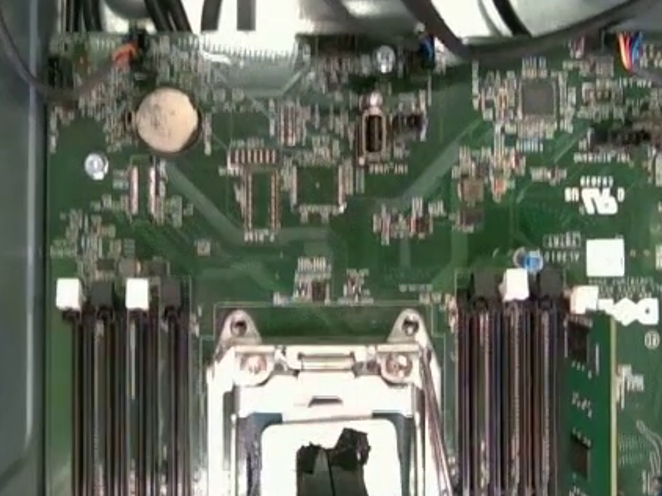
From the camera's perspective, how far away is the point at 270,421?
20.1 centimetres

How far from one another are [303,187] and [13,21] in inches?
4.02

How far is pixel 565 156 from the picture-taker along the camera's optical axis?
0.21m

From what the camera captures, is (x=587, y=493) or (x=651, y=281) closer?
(x=587, y=493)

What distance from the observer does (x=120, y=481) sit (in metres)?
0.20

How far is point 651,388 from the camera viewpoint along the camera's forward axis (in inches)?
8.57

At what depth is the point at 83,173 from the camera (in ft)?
0.65

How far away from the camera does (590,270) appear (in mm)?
214

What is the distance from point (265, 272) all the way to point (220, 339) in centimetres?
2.6

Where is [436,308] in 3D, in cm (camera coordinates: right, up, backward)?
(3.5, -2.0, -21.0)

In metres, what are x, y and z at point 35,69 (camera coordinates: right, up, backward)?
(-0.094, 0.056, -0.188)

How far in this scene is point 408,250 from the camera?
0.21 m

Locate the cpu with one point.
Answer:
(309, 471)

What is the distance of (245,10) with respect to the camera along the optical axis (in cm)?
21.6

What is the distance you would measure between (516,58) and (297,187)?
0.283ft

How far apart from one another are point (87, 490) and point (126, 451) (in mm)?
18

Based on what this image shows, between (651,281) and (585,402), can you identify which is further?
(651,281)
